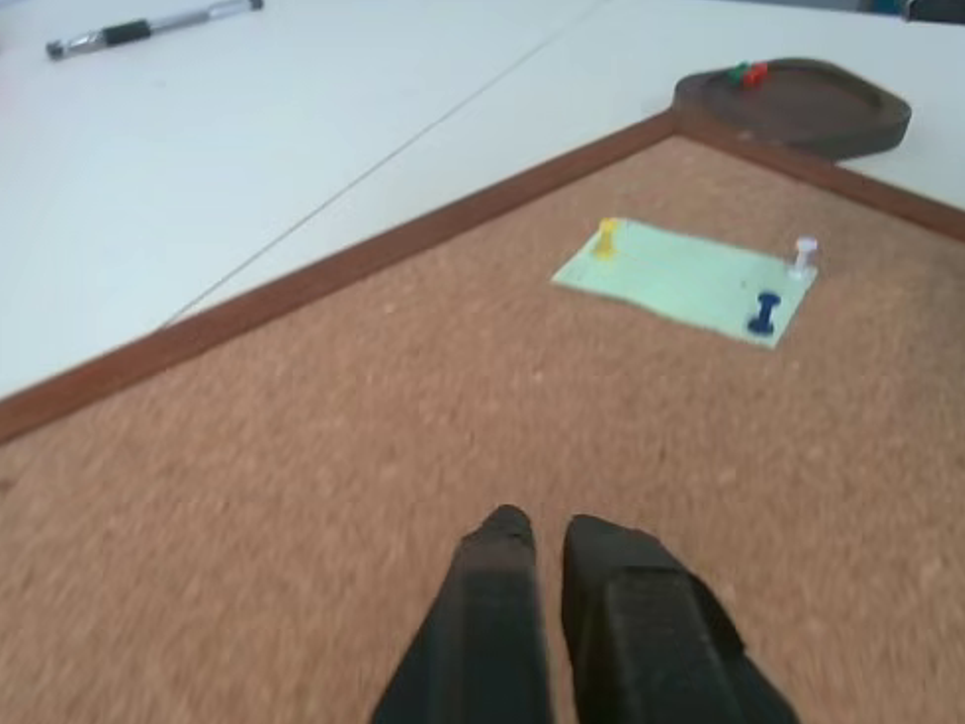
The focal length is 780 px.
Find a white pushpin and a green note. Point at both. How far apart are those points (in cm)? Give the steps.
White pushpin: pixel (805, 244), depth ≈ 24.7 cm
Green note: pixel (695, 281), depth ≈ 25.6 cm
Gap in the image plane ≈ 3.4 cm
Depth gap = 25.6 - 24.7 = 0.9 cm
Distance = sqrt(gap in the image plane^2 + depth gap^2) = sqrt(3.4^2 + 0.9^2) = 3.5 cm
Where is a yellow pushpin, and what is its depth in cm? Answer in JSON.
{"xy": [604, 248], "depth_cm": 27.2}
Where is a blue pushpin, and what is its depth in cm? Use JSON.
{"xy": [762, 323], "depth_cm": 23.4}
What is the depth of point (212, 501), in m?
0.194
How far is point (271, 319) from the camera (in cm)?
24.8
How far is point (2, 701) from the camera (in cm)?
15.7
